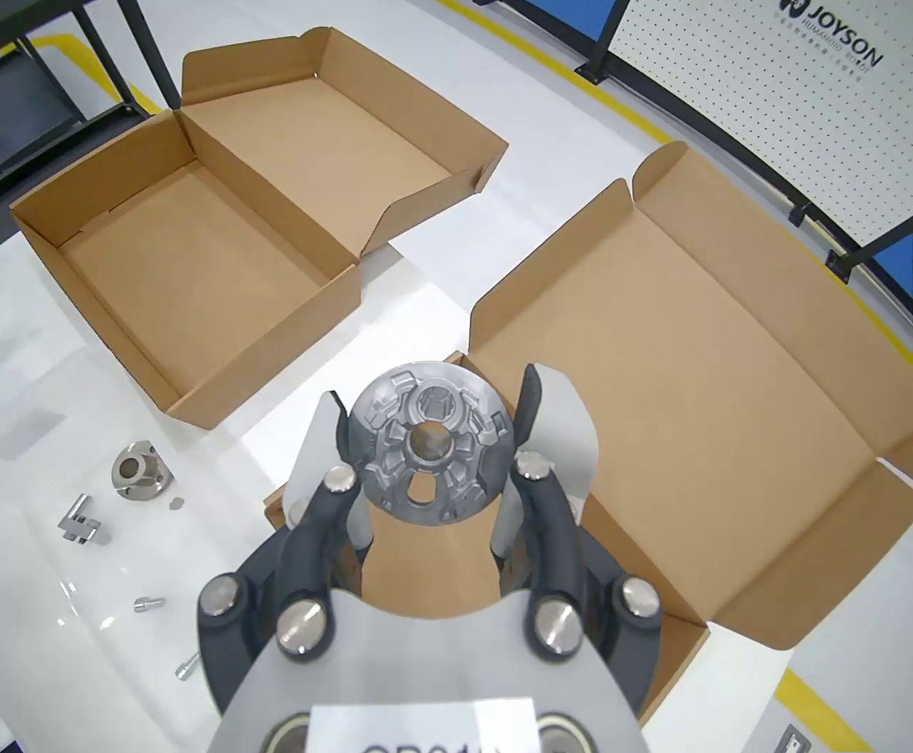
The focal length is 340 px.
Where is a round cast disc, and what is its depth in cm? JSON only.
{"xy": [431, 443], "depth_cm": 11.3}
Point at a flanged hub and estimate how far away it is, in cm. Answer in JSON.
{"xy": [140, 473], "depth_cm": 29.7}
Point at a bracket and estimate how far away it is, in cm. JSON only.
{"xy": [80, 527], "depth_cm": 29.0}
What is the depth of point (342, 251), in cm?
35.0
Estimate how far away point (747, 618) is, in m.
0.250
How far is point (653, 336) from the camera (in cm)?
30.6
